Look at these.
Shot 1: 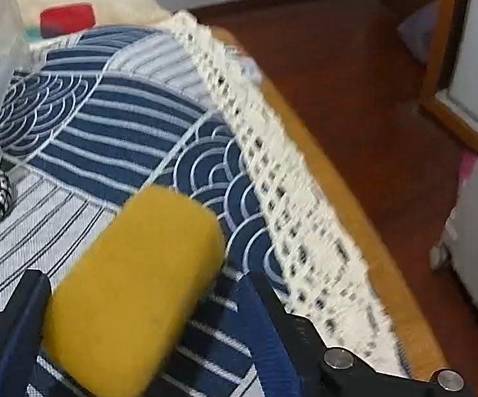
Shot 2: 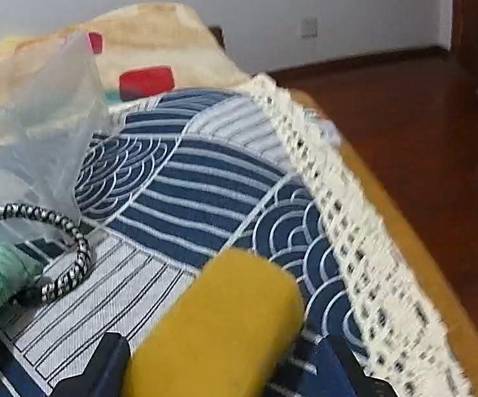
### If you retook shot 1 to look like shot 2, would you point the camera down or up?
up

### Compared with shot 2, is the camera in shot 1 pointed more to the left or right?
right

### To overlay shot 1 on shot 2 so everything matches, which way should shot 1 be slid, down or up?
down

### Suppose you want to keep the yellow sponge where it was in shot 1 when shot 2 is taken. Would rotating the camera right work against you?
no

